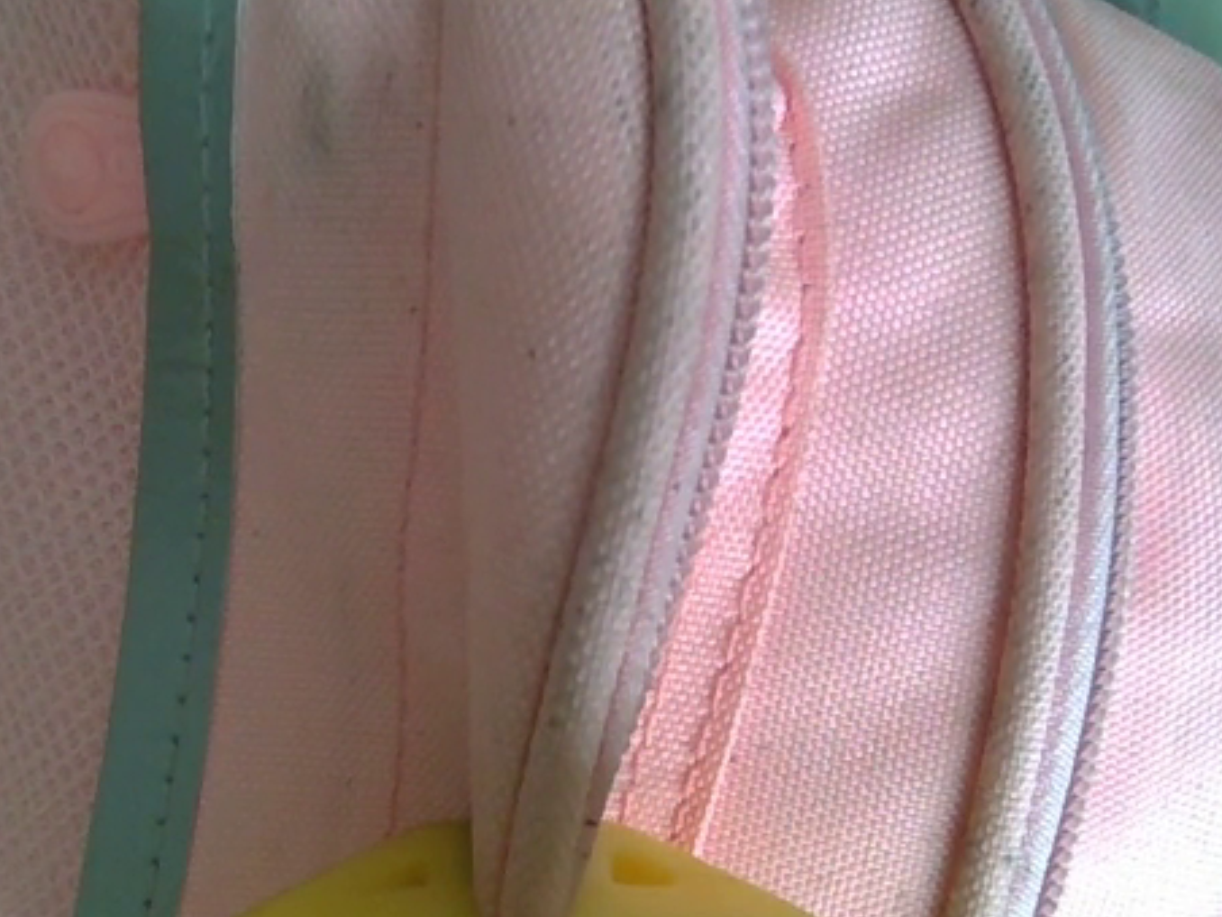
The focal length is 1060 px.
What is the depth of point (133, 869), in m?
0.099
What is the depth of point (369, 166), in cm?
9.0
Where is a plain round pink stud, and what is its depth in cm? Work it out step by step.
Location: (79, 166)
Endpoints: (78, 90), (90, 244)
Apparent size = sqrt((90 - 78)**2 + (244 - 90)**2) = 154 px
Real size ~ 1.4 cm
Depth = focal length * real size / apparent size = 1060 * 1.4 / 154 = 9.6 cm
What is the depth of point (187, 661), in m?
0.098
